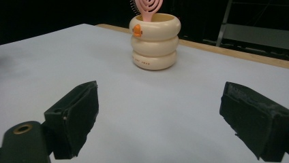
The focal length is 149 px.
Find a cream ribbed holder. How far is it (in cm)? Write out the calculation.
Position in the image: (155, 41)
Opposite edges: (131, 41), (178, 41)
Size in the image = 178 - 131 = 47 px
Real size ≈ 9.5 cm
Distance = focal length · real size / size in the image = 149 · 9.5 / 47 = 30.1 cm
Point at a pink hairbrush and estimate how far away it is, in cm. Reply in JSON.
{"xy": [148, 9], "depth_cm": 28.9}
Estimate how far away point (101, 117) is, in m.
0.215
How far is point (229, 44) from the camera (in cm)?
176.3
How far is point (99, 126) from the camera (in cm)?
20.1
